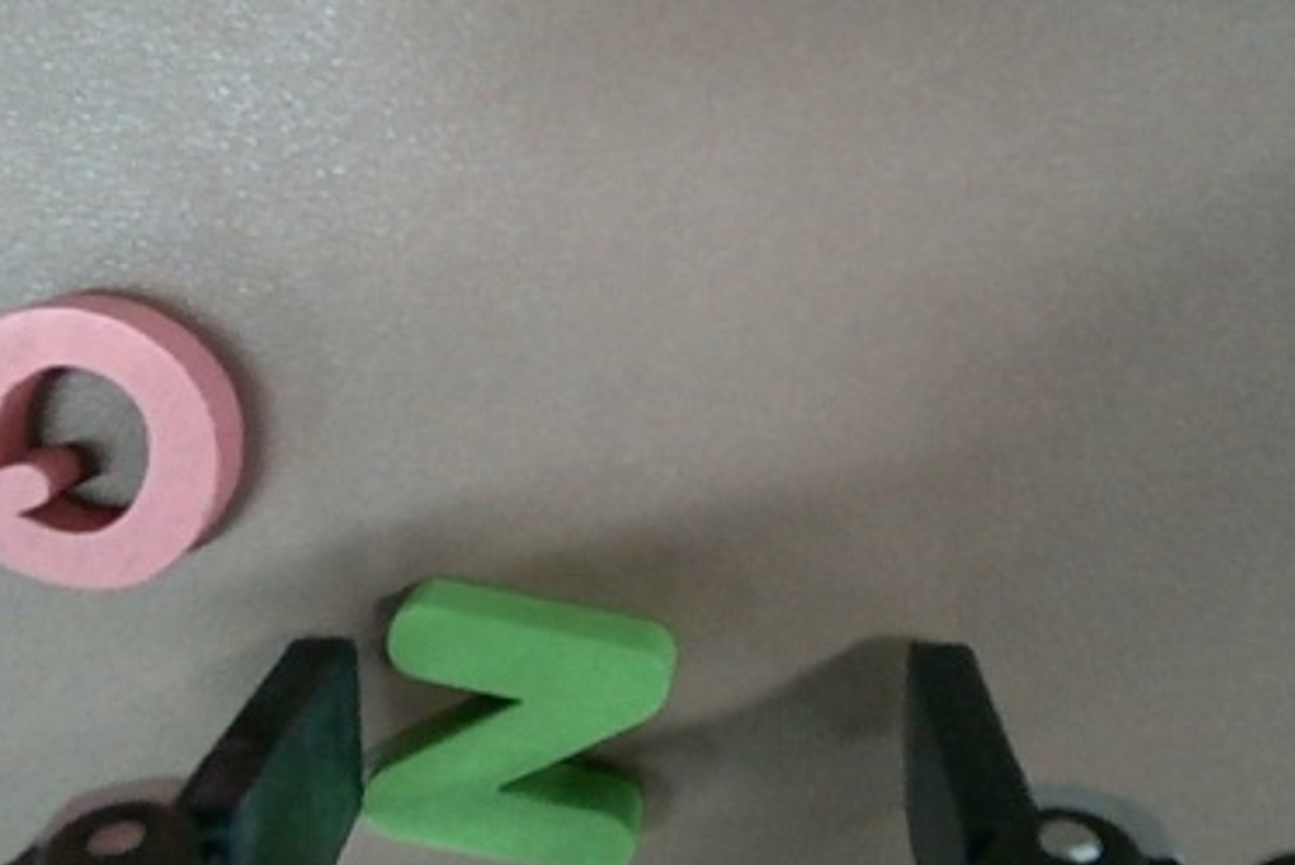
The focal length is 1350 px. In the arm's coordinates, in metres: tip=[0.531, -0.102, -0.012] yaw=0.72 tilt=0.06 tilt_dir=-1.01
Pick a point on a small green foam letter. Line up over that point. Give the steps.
Small green foam letter: pixel (487, 779)
Going straight down, the gripper lands at: (628, 749)
Gap right in the picture ≈ -0.014 m
Gap up in the picture ≈ 0.005 m, after correcting for the viewing angle (in raw pixels, the point is below the landing spot)
Picture right, in the arm's axes = (cos(yaw), sin(yaw)) = (cos(0.72), sin(0.72)) = (0.752, 0.659)
Picture up, in the arm's axes = (-sin(yaw), cos(yaw)) = (-0.659, 0.752)
Move = gap right × picture right + gap up × picture up = -0.014 × (0.752, 0.659) + 0.005 × (-0.659, 0.752) = (-0.014, -0.005) m
Target = tip + move = (0.531, -0.102) + (-0.014, -0.005) = (0.517, -0.107) m
Length of the move = √((-0.014)² + (-0.005)²) = 0.015 m
Lined up to begin with (within 0.02 m)? 0.015 < 0.02, so yes
